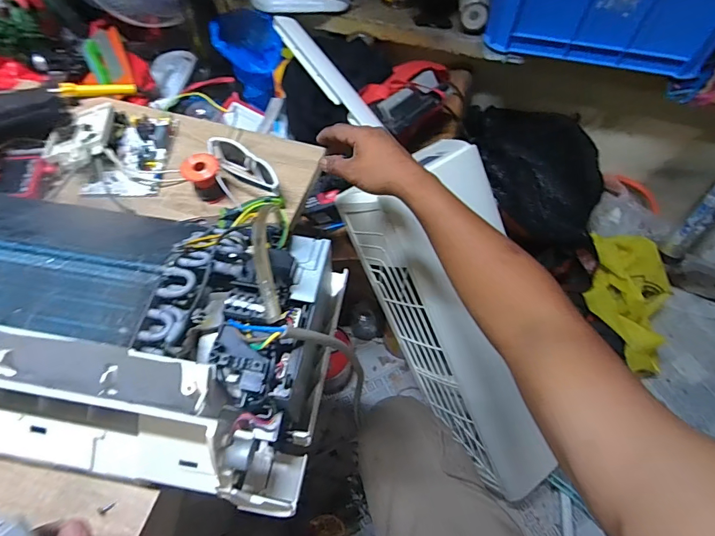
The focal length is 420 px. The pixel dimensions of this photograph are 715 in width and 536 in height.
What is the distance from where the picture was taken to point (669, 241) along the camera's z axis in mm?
1208

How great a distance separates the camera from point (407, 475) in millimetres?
573

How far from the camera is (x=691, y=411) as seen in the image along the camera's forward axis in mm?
1192

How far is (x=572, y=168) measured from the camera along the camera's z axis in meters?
1.155

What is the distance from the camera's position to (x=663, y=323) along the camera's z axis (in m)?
1.314

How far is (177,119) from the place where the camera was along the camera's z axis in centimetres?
72.4

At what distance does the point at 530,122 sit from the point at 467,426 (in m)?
0.911

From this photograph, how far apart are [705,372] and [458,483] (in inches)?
44.57

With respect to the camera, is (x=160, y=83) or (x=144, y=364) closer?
(x=144, y=364)

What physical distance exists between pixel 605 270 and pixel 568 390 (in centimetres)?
99.2

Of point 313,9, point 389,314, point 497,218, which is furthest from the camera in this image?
point 313,9

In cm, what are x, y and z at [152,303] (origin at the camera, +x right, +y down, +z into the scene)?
(-18.6, 3.2, 37.7)

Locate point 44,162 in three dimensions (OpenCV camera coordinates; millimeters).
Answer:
(-475, -160, 629)

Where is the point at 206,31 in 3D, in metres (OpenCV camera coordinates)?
(-0.396, -0.620, 1.087)

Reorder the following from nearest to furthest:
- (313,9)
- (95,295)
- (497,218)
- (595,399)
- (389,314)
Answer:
(595,399) < (95,295) < (497,218) < (389,314) < (313,9)

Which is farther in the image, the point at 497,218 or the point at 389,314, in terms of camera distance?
the point at 389,314

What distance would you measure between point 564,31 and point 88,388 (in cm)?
112.0

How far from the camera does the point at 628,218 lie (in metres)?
1.277

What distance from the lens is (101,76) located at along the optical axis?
106.8 centimetres

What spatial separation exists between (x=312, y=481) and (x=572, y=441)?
0.939 metres

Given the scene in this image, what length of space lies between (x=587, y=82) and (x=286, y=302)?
1158 mm

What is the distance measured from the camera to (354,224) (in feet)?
2.779

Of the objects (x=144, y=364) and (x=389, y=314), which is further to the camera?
(x=389, y=314)
